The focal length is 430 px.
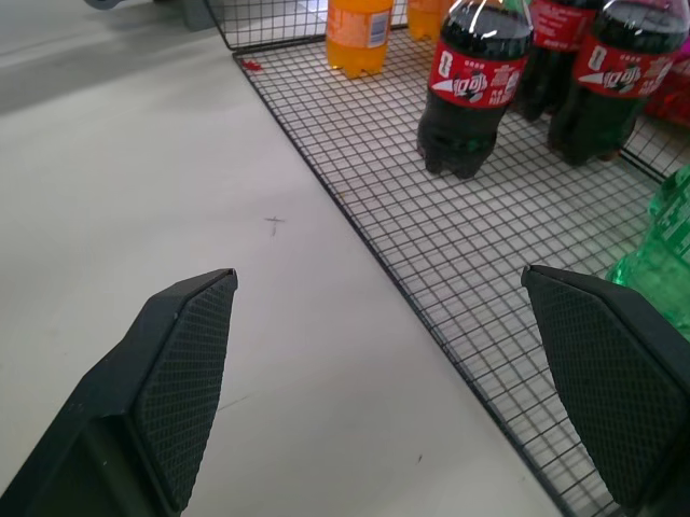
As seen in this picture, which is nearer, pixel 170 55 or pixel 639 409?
pixel 639 409

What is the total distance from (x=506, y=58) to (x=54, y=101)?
1.229ft

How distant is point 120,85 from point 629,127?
443 millimetres

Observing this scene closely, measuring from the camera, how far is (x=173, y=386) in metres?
0.065

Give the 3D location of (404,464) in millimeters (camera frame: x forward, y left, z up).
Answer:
(199, -30, -99)

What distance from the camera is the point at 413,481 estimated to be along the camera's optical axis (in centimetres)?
19.5

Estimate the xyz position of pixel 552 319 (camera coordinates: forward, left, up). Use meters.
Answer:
(0.089, -0.044, -0.014)

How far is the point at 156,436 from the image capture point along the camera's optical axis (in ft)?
0.199

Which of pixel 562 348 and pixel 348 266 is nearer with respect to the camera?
pixel 562 348

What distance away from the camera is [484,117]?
29.7 centimetres

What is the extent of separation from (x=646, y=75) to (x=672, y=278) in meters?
0.165

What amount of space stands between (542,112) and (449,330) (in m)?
0.251

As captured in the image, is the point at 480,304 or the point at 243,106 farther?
the point at 243,106

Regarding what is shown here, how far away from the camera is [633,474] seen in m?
0.065

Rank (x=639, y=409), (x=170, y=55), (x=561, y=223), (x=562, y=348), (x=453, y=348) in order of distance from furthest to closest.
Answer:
(x=170, y=55)
(x=561, y=223)
(x=453, y=348)
(x=562, y=348)
(x=639, y=409)

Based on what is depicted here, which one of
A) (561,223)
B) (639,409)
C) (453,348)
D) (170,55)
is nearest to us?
(639,409)

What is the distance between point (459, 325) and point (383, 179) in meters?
0.136

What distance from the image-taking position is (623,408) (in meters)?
0.067

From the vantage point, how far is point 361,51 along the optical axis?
0.404m

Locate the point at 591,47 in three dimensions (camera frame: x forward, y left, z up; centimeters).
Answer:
(29.9, -17.7, 14.6)

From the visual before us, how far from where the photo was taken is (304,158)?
0.340 meters

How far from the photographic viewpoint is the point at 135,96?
38.7 centimetres

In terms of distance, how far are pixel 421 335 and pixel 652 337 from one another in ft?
0.604
